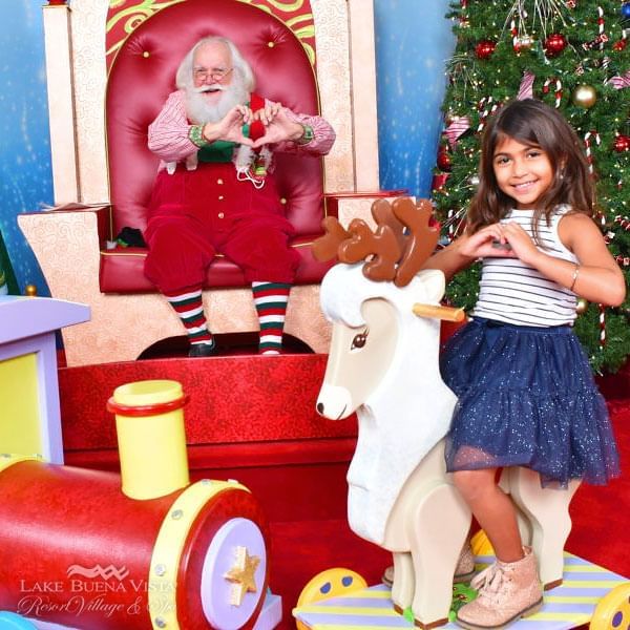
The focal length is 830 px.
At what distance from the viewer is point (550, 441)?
4.65 feet

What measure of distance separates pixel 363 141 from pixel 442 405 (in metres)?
1.84

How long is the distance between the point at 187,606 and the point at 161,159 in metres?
1.94

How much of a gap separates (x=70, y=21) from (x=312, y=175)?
1026 mm

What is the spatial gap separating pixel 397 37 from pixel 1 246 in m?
1.88

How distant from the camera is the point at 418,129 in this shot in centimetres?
368

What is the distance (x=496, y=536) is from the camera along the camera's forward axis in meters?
1.46

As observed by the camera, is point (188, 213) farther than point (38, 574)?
Yes

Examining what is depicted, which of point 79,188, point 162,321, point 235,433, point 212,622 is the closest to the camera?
point 212,622

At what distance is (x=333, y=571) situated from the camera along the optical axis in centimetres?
159

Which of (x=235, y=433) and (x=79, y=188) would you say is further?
(x=79, y=188)

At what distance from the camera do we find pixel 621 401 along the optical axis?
10.2 feet

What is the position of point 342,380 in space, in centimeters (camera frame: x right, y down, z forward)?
(5, 11, 135)

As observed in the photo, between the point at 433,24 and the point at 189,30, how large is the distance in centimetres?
118

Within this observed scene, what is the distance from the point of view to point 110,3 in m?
3.02

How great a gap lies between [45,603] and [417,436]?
67 cm

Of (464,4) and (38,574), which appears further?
(464,4)

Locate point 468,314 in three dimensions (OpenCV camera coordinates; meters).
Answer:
(0.57, 0.00, 3.07)

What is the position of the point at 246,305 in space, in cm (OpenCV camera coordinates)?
(-21, -3, 250)

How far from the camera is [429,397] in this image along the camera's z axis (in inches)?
56.1

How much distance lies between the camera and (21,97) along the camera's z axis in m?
3.40

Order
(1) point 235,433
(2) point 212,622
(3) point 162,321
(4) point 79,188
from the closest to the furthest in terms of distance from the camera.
(2) point 212,622 < (1) point 235,433 < (3) point 162,321 < (4) point 79,188

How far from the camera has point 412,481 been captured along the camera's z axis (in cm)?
143
